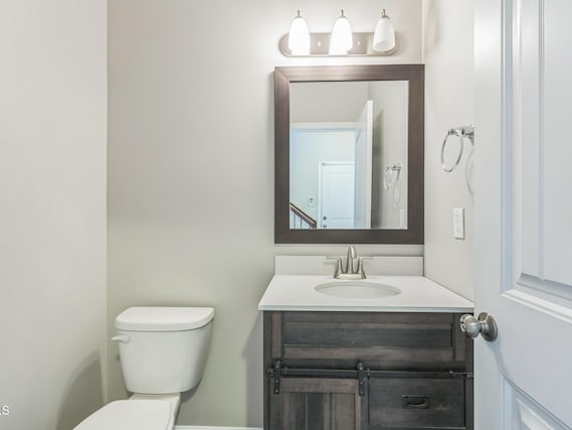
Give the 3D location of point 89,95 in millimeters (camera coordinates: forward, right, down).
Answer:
(1681, -975, -596)

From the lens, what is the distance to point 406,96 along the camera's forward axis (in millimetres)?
1686

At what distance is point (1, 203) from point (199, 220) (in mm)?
785

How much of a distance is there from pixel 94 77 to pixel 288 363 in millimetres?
1661

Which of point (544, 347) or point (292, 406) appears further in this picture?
point (292, 406)

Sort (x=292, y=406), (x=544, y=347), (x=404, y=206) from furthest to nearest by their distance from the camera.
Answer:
(x=404, y=206) > (x=292, y=406) > (x=544, y=347)

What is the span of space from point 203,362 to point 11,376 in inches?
28.7

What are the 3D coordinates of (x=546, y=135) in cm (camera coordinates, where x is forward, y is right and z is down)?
(55, 45, -14)

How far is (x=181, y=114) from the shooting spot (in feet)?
5.81

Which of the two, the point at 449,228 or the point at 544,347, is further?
the point at 449,228

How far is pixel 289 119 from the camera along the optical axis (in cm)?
172

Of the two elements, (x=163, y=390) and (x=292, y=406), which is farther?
(x=163, y=390)

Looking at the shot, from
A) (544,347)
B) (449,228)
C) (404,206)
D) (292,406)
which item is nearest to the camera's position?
(544,347)

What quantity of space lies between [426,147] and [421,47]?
0.52 metres

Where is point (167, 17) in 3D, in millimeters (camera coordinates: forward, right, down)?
(1769, -625, -1043)

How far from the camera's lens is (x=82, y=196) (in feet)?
5.42

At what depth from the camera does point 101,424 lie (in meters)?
1.19

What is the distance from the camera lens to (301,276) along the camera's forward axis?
1.69 m

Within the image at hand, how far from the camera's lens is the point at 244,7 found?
5.70 feet

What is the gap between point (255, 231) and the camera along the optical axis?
175 centimetres

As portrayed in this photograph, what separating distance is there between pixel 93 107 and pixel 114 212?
547 millimetres

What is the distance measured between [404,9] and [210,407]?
231cm

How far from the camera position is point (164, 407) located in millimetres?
1299
